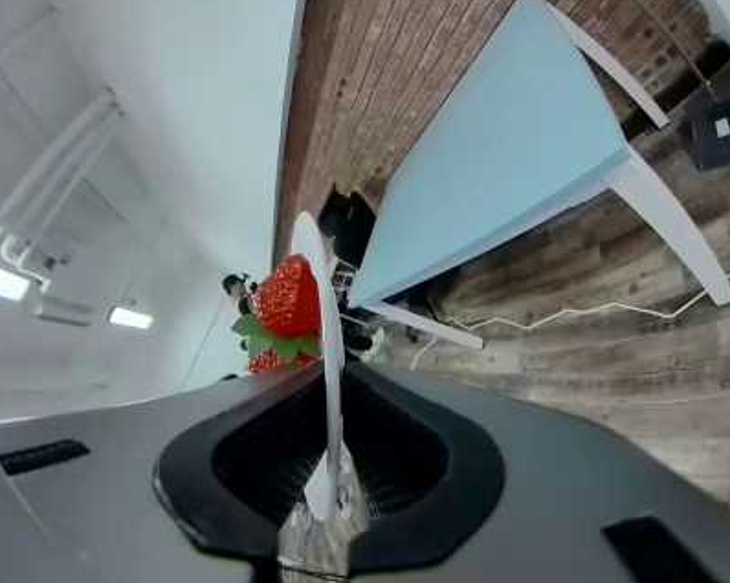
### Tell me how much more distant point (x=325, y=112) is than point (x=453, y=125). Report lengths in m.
My estimate is 0.4m.

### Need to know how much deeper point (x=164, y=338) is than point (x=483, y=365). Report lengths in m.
Around 2.7m deeper.

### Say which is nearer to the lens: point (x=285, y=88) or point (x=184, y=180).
Point (x=285, y=88) is nearer the lens.

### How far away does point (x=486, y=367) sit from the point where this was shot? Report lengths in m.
Roughly 1.2m.

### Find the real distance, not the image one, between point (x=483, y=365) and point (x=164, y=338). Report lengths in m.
Somewhere around 4.7m.

